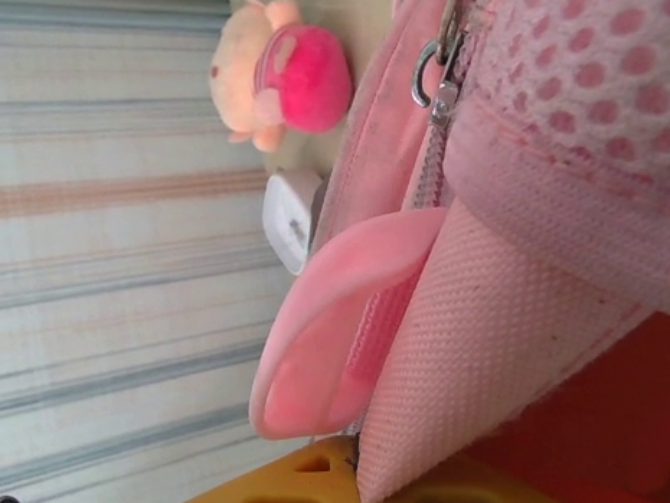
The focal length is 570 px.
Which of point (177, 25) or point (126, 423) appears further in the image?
point (177, 25)

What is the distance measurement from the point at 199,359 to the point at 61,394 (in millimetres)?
152

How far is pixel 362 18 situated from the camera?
0.461 metres

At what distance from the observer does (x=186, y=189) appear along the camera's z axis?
2.404 feet

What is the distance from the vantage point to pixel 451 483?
7.2 centimetres

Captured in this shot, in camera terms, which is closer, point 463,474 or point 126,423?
point 463,474

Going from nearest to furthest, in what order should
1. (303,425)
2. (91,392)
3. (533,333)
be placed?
(533,333) → (303,425) → (91,392)

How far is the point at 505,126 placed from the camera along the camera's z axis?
2.27 inches

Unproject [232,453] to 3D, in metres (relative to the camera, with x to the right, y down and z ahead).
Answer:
(-0.124, 0.245, 0.694)

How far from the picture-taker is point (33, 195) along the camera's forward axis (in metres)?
0.665

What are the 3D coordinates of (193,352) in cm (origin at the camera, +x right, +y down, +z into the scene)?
(-17.1, 12.3, 70.1)

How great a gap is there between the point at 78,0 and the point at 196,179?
10.18 inches

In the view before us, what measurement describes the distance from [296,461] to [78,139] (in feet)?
2.308

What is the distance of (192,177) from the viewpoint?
738mm

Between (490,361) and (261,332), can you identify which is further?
(261,332)

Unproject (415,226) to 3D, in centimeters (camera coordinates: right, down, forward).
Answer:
(1.1, -0.3, 7.8)

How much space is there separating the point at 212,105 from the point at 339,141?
0.306 metres

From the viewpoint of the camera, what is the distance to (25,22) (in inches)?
27.17

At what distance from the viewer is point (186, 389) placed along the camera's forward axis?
2.258ft

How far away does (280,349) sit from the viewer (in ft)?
0.268

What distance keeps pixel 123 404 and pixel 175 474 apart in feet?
0.335

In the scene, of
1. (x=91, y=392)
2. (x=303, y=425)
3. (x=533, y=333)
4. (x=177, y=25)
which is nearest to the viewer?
(x=533, y=333)
